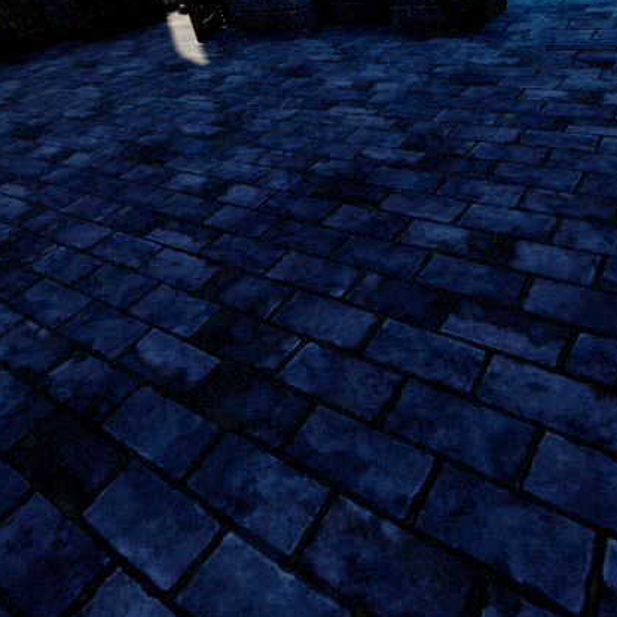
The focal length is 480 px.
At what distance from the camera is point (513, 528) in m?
1.01

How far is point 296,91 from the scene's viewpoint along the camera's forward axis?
11.4 feet

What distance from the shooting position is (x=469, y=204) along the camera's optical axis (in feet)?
6.34

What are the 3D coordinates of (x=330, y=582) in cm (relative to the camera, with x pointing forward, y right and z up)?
(104, 5, -57)

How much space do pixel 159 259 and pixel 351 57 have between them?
2763mm

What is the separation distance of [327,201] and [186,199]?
78cm

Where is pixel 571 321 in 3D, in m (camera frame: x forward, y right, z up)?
(1.36, 0.80, -0.04)

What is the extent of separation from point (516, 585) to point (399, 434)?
0.42 metres

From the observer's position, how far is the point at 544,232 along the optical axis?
1.69 metres

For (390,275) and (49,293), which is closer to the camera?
(390,275)

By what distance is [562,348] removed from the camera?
131 cm

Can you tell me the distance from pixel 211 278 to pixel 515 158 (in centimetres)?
149

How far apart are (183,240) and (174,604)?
1.49 m

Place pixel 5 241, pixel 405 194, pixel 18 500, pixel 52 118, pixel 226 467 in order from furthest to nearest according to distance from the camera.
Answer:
1. pixel 52 118
2. pixel 5 241
3. pixel 405 194
4. pixel 18 500
5. pixel 226 467

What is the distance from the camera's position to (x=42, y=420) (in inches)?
62.9

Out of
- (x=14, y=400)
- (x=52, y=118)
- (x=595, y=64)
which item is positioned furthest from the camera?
(x=52, y=118)

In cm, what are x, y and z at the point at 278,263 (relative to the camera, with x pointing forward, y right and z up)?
(192, -11, 18)

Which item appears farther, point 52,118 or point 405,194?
point 52,118

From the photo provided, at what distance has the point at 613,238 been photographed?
62.2 inches

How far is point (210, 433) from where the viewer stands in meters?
1.40

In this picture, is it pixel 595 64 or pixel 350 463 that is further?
pixel 595 64

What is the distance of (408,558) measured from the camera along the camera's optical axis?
3.39 feet

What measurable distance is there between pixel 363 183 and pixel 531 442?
1484mm
